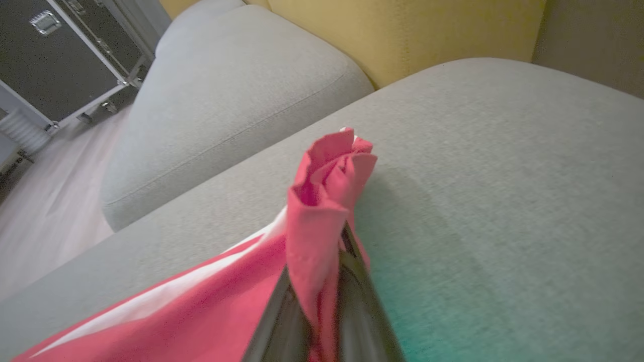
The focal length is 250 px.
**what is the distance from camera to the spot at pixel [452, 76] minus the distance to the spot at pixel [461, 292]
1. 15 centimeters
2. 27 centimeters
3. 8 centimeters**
1

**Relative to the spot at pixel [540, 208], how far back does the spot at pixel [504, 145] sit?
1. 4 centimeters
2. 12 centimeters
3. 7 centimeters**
1

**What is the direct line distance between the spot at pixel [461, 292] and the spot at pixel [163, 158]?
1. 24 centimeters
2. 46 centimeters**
2

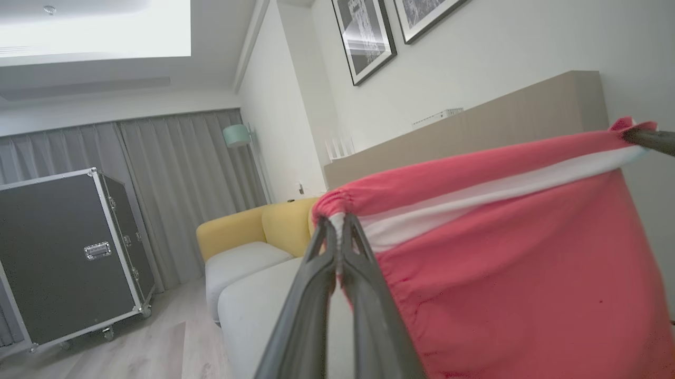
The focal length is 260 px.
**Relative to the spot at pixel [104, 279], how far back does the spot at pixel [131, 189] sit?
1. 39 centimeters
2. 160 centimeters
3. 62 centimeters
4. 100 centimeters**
4

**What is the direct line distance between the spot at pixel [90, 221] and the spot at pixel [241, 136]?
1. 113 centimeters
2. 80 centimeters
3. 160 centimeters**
3

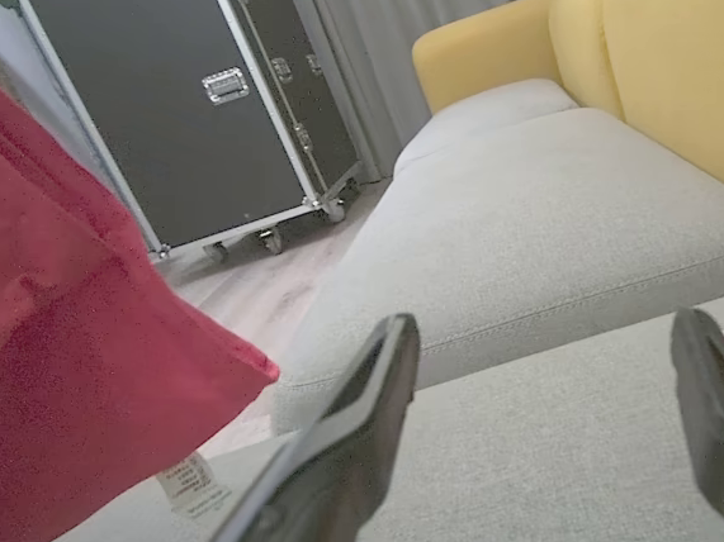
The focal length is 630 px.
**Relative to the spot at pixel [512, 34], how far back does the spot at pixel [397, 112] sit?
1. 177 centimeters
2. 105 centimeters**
2

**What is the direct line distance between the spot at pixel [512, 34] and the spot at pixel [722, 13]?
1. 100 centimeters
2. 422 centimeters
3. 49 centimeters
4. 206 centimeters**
4

